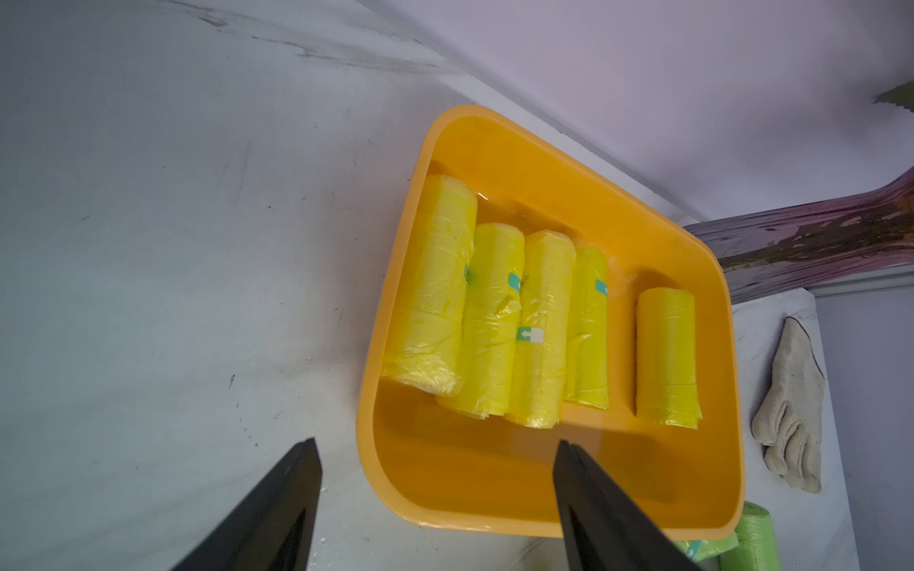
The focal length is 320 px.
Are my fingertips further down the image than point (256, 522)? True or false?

False.

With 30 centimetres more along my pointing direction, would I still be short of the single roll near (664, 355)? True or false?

False.

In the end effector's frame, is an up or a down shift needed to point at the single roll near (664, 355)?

You'd move down.

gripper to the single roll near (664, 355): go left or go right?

Confirmed: right.

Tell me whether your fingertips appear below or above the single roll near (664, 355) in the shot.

In the shot, the fingertips are below the single roll near (664, 355).

